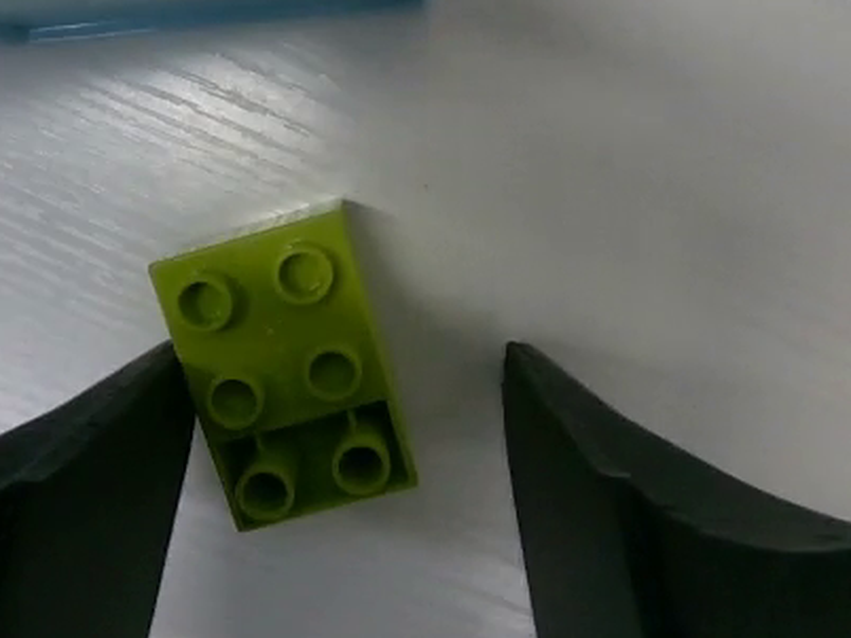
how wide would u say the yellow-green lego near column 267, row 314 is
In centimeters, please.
3.1 cm

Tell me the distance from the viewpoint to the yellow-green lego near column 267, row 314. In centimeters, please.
13.1 cm

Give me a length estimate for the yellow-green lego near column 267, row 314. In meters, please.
0.046 m

